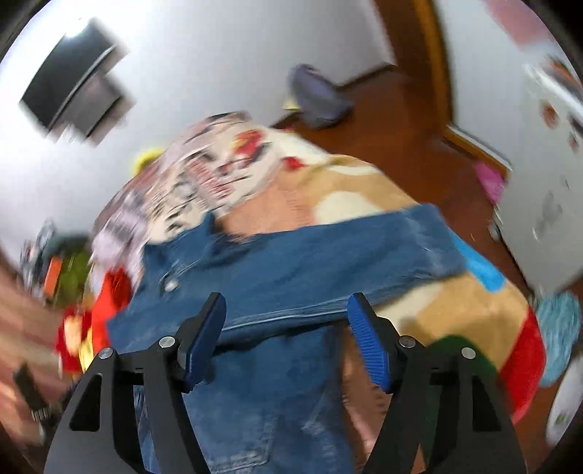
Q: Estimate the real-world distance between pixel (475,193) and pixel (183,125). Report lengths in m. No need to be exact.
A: The distance is about 1.69 m.
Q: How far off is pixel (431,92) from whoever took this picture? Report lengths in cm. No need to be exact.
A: Somewhere near 107 cm.
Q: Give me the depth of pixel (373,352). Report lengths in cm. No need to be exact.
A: 7 cm.
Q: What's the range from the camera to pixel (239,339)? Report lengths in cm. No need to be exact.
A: Pixel (239,339) sits about 22 cm away.
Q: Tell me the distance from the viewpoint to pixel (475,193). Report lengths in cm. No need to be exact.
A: 66 cm from the camera.
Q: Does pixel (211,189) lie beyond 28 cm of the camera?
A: Yes.
